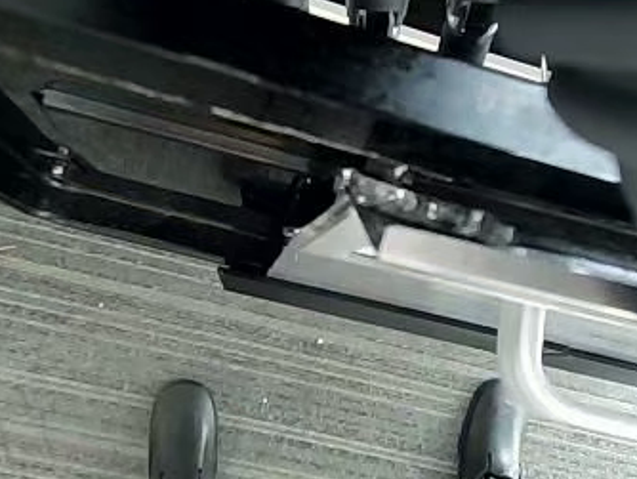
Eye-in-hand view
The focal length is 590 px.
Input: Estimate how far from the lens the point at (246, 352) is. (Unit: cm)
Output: I'd say 67.1 cm.
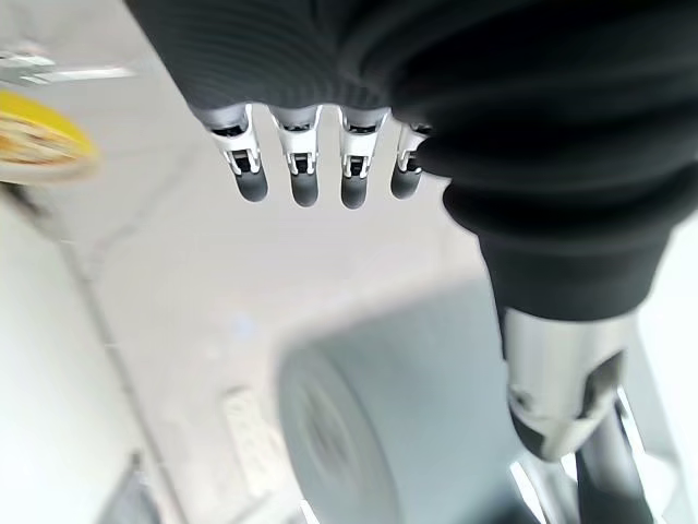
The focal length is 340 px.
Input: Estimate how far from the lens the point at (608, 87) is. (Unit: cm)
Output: I'd say 4.3 cm.
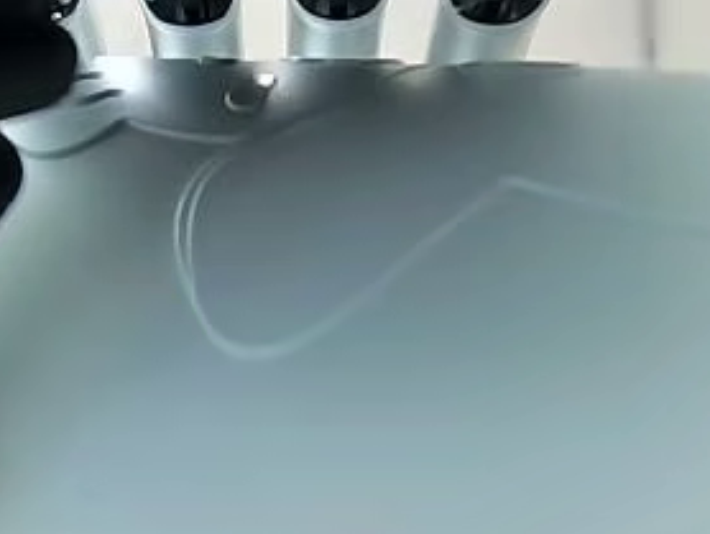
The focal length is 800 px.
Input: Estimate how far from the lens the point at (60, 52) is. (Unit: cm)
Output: I'd say 6.5 cm.
